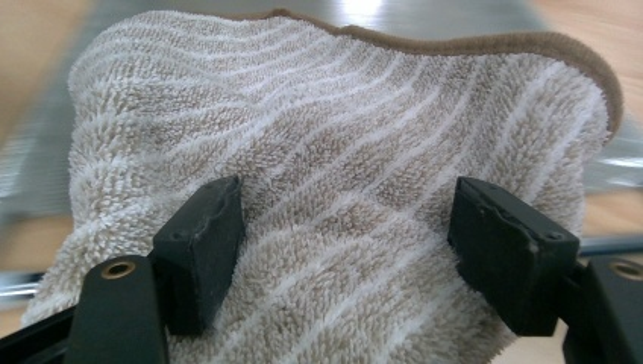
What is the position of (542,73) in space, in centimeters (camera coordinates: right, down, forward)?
(6.5, -3.2, 9.7)

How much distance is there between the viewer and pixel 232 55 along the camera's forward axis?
163 millimetres

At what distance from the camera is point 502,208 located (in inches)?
2.97

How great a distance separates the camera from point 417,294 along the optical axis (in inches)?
3.41

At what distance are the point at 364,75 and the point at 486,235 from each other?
0.10m

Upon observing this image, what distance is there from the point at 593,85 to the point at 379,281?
8.1 cm

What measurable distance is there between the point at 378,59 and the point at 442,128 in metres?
0.06

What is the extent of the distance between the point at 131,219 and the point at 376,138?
8.4cm

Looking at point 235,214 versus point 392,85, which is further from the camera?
point 392,85

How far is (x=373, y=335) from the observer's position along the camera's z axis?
8.0 centimetres

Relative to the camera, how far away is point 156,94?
116mm

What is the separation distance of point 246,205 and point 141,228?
0.095 feet

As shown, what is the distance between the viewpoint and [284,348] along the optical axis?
7.9 cm

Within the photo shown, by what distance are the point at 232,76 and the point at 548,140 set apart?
0.12 m

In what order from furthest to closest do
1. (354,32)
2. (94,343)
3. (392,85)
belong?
(354,32)
(392,85)
(94,343)

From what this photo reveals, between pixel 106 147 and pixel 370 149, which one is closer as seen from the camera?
pixel 106 147

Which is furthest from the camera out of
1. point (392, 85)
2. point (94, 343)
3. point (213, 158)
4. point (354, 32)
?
point (354, 32)

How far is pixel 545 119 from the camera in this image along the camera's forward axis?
0.310 ft

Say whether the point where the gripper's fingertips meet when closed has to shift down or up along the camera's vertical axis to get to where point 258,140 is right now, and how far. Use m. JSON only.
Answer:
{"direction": "up", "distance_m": 0.021}

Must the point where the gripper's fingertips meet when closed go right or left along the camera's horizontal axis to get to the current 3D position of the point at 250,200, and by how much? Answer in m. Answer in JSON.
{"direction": "left", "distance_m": 0.030}

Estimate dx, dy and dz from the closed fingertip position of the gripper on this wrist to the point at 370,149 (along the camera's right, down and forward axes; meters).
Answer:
(0.009, -0.018, 0.005)

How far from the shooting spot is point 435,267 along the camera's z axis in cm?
9.1

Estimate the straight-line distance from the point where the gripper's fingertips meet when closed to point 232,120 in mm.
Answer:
52

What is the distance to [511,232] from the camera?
2.77 inches

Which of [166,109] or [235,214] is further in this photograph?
[166,109]

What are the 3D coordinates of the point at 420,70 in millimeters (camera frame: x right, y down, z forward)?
(44, -48, 143)

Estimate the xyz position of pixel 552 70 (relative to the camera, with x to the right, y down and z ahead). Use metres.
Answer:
(0.068, -0.033, 0.096)
